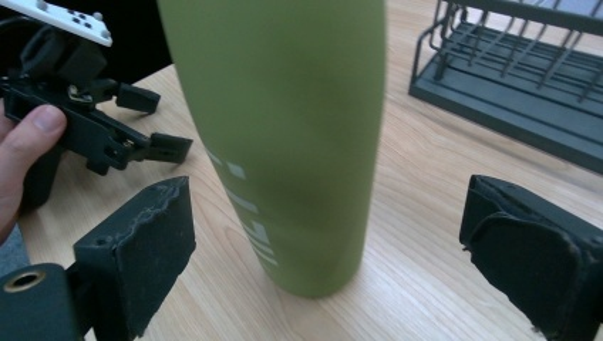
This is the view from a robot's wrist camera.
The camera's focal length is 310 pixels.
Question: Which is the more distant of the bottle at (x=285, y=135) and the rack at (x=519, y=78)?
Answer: The rack

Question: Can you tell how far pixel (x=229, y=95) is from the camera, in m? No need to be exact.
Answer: ~0.09m

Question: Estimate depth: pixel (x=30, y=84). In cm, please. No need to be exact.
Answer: ~21cm

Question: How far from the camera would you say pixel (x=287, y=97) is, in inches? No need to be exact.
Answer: ~3in

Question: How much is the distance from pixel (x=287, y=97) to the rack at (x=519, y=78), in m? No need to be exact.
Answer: ~0.28m

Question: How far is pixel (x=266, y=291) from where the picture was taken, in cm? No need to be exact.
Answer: ~20cm

